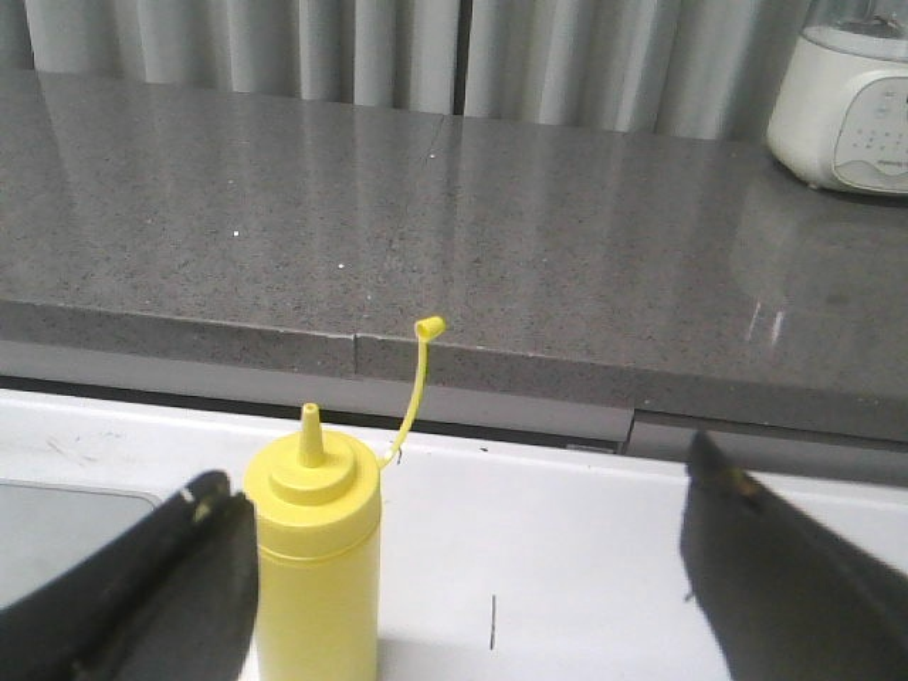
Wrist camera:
The along-axis distance from the fingertips to the bottle at [314, 483] works out to 152 millimetres.
The bottle at [314, 483] lies to the gripper's left.
